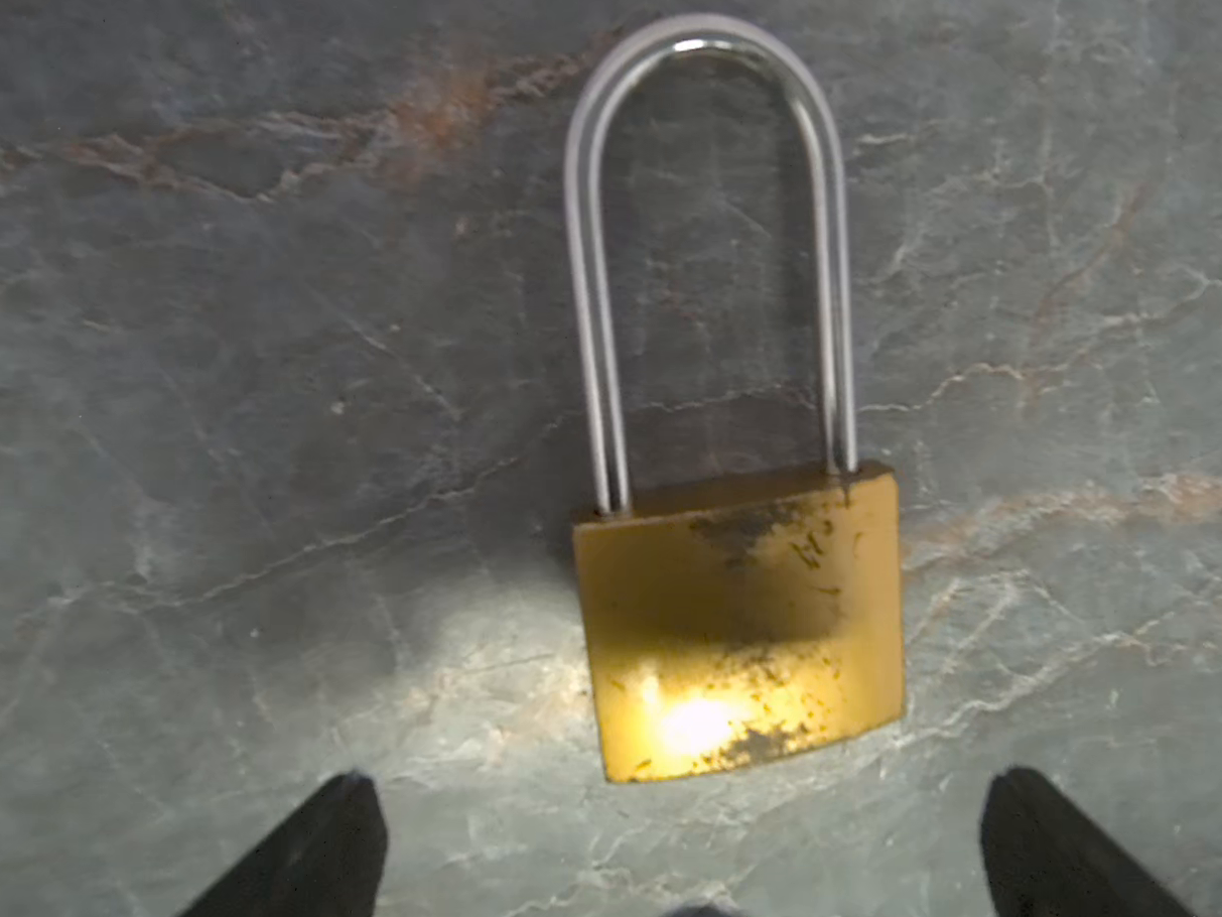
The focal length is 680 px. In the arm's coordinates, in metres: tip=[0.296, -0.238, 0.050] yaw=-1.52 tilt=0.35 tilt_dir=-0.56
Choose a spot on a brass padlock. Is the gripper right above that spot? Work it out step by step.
Brass padlock: at (735, 579)
Spot straight below the gripper: (638, 727)
Gap right in the picture ≈ 0.016 m
Gap up in the picture ≈ 0.023 m
Picture right, in the arm's axes = (cos(yaw), sin(yaw)) = (cos(-1.52), sin(-1.52)) = (0.051, -0.999)
Picture up, in the arm's axes = (-sin(yaw), cos(yaw)) = (0.999, 0.051)
Move = gap right * picture right + gap up * picture up = 0.016 * (0.051, -0.999) + 0.023 * (0.999, 0.051) = (0.024, -0.015) m
New position = tip + move = (0.296, -0.238) + (0.024, -0.015) = (0.320, -0.253) m
Distance to move = sqrt(0.024^2 + (-0.015)^2) = 0.028 m
Lined up (within 0.02 m)? 0.028 >= 0.02, so no
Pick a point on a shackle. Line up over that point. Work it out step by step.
Shackle: at (689, 33)
Spot straight below the gripper: (638, 727)
Gap right in the picture ≈ 0.010 m
Gap up in the picture ≈ 0.105 m
Picture right, in the arm's axes = (cos(yaw), sin(yaw)) = (cos(-1.52), sin(-1.52)) = (0.051, -0.999)
Picture up, in the arm's axes = (-sin(yaw), cos(yaw)) = (0.999, 0.051)
Move = gap right * picture right + gap up * picture up = 0.010 * (0.051, -0.999) + 0.105 * (0.999, 0.051) = (0.105, -0.005) m
New position = tip + move = (0.296, -0.238) + (0.105, -0.005) = (0.401, -0.243) m
Distance to move = sqrt(0.105^2 + (-0.005)^2) = 0.105 m
Lined up to begin with (within 0.02 m)? 0.105 >= 0.02, so no
